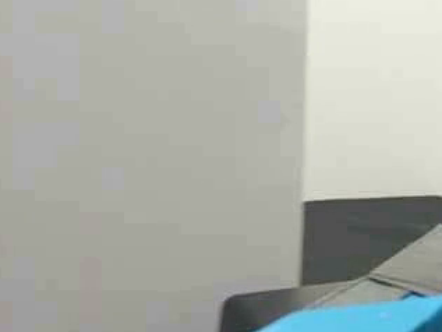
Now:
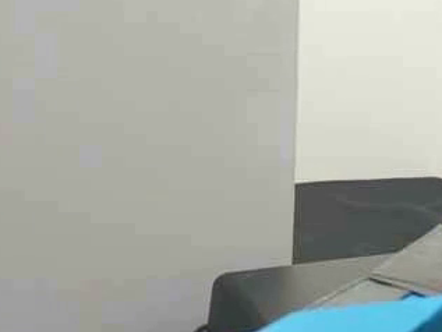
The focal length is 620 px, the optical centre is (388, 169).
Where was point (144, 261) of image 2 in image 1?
[153, 284]
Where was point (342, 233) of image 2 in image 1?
[346, 252]
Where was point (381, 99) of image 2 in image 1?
[385, 118]
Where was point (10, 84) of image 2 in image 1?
[25, 110]
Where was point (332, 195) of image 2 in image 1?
[336, 214]
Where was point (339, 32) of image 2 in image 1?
[344, 52]
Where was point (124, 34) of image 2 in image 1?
[138, 60]
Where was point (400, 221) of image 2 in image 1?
[404, 240]
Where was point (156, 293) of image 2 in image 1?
[165, 316]
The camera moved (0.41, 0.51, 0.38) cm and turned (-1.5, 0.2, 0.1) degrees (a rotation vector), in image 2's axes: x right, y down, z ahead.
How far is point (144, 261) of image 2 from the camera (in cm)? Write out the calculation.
Match in image 1: (153, 284)
Lens distortion: small
With the camera's turn undone = (153, 284) rotated by (1.5, -0.2, -0.1) degrees = (152, 268)
Parallax in x = 152 − 144 = 8 px, too small to triangulate
Depth by eye ≈ 40.5 cm
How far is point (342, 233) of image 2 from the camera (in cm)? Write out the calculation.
Match in image 1: (346, 252)
Lens distortion: small
With the camera's turn undone = (346, 252) rotated by (1.5, -0.2, -0.1) degrees = (344, 236)
Parallax in y = 236 − 233 = 3 px, too small to triangulate
Depth by eye ≈ 95.8 cm
